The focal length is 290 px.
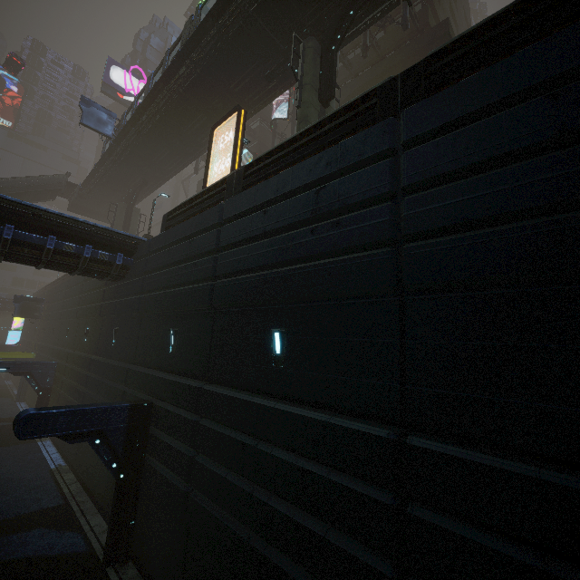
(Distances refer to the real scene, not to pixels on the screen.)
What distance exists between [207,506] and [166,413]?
3318 mm

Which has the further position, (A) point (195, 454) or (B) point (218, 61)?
(B) point (218, 61)

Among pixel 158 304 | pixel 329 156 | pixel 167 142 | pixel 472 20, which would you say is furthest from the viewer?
pixel 472 20

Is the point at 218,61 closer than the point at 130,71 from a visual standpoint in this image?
Yes

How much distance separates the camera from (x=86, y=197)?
3478 centimetres

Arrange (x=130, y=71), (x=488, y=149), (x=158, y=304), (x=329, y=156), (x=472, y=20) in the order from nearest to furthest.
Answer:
(x=488, y=149), (x=329, y=156), (x=158, y=304), (x=130, y=71), (x=472, y=20)

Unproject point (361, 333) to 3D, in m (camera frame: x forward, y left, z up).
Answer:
(5.61, -1.38, -0.83)

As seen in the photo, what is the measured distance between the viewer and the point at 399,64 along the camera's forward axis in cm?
1936

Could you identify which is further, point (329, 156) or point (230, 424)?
point (230, 424)

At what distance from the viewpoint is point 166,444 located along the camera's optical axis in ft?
30.5

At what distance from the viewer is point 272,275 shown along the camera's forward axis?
24.2 ft

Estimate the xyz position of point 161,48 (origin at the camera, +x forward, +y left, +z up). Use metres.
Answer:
(74.81, 33.08, 62.30)

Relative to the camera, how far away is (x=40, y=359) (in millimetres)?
28219

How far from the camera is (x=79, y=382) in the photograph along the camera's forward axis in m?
17.4

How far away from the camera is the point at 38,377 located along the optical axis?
851 inches

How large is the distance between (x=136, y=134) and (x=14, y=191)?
18.0 metres

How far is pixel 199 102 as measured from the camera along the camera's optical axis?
65.1 ft

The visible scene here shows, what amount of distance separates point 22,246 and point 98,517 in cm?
1147

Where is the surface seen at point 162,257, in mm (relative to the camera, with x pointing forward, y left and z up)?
(12414, 5451, 1377)

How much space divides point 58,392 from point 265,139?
29708 millimetres

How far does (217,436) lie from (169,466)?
107 inches

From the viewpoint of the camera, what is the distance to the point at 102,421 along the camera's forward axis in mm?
9258

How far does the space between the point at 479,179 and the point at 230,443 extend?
7592 mm
